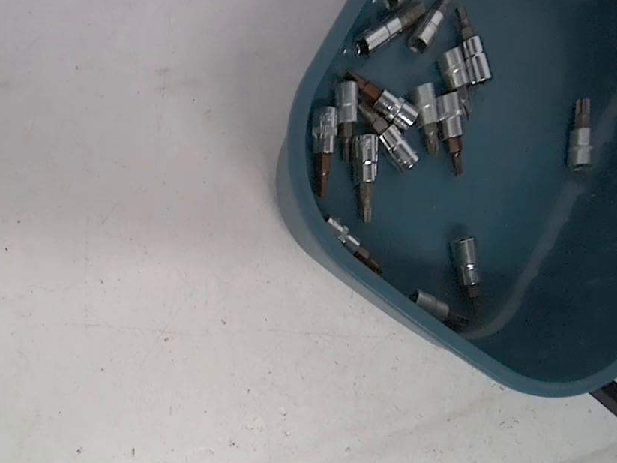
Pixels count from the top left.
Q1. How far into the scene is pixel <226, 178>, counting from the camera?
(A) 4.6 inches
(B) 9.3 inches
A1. B

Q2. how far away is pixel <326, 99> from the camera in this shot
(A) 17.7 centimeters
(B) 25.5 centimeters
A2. B

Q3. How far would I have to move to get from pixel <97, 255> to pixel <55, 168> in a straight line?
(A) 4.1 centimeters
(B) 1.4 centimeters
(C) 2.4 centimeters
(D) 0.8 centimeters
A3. A

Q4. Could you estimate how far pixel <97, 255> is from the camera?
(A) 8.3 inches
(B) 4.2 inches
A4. A

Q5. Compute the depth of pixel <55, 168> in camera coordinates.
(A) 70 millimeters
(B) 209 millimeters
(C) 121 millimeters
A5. B

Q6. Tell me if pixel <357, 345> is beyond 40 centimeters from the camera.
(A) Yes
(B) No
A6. B

